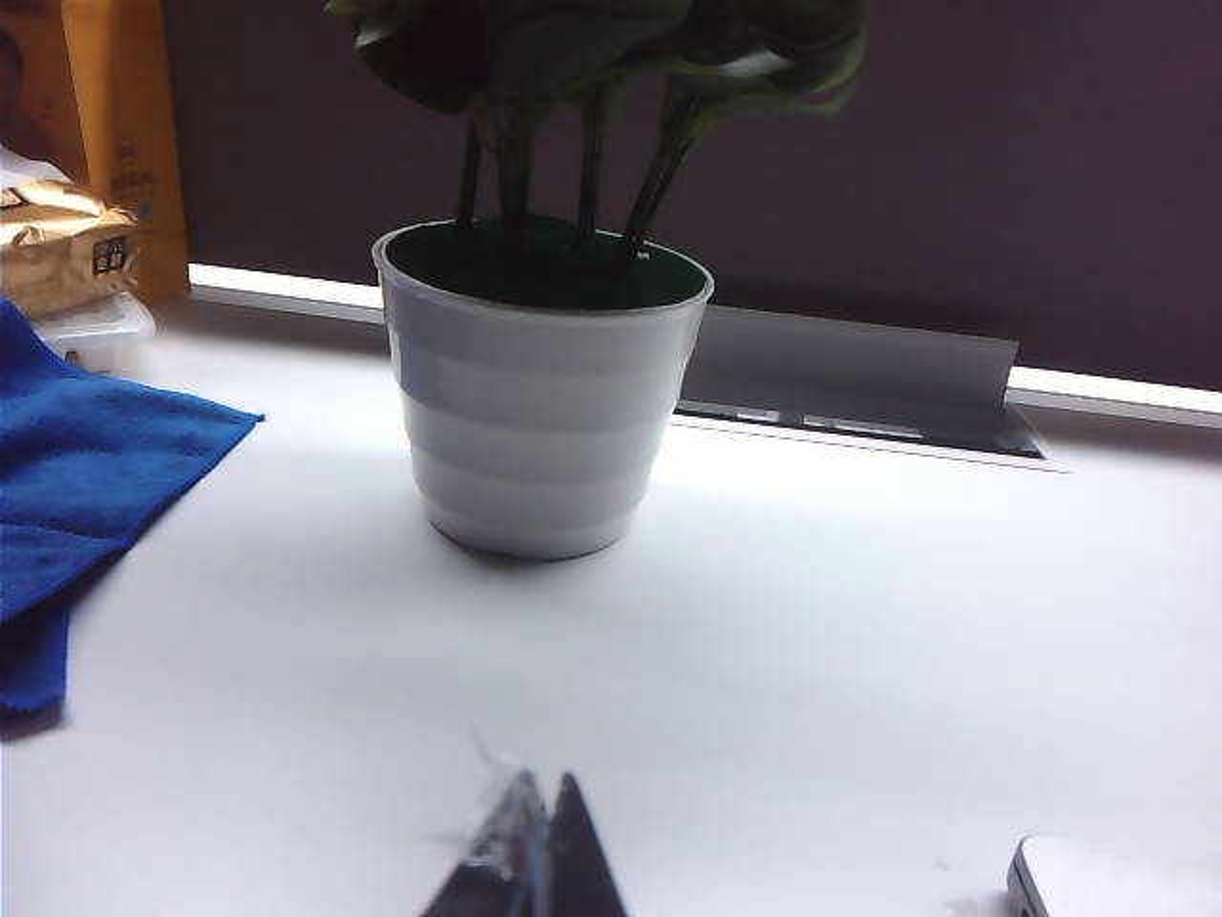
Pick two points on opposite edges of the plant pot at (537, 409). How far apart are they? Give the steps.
Physical size ≈ 12.6 cm
Opposite edges: (397, 379), (670, 417)
Apparent size = √((670 − 397)² + (417 − 379)²) = 276 px
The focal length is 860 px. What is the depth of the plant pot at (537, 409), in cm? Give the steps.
Depth = focal length × physical size / apparent size = 860 × 12.6 / 276 = 39.3 cm
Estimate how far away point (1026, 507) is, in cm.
53.1
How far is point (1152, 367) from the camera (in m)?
0.708
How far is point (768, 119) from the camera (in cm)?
63.2
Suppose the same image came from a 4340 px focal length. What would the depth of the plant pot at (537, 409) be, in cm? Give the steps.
Depth = focal length × physical size / apparent size = 4340 × 12.6 / 276 = 198.1 cm
